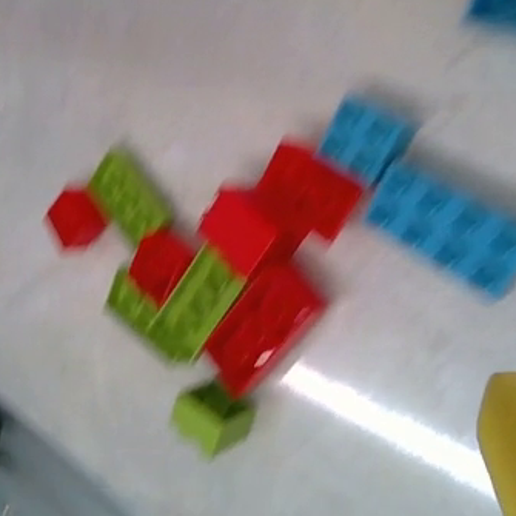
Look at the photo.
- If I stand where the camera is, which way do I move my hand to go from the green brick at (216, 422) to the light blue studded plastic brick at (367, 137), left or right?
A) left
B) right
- B
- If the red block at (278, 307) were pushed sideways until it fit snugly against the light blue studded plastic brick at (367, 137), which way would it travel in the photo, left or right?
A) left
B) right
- B
